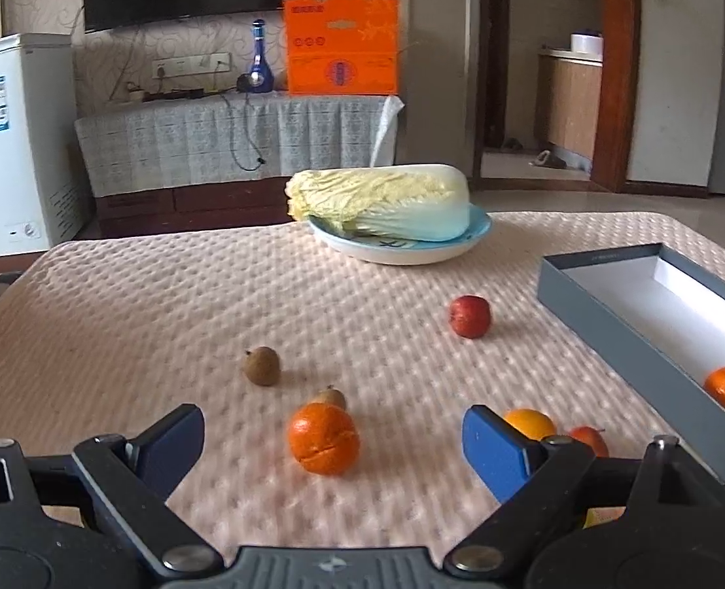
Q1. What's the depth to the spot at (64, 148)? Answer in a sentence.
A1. The estimated depth of the spot at (64, 148) from the camera is 63.8 in.

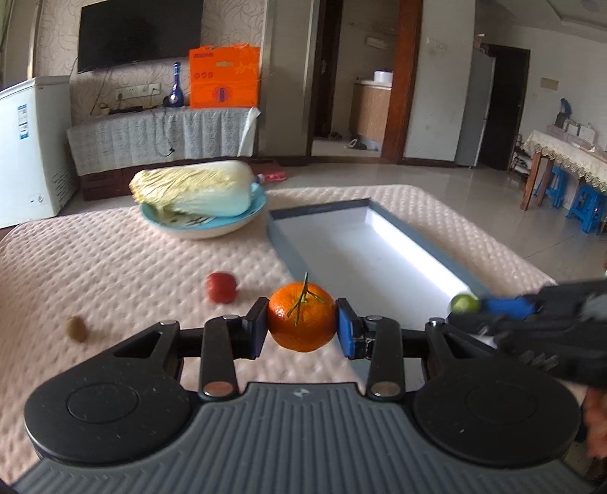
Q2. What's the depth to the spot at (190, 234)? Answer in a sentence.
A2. The estimated depth of the spot at (190, 234) from the camera is 14.2 in.

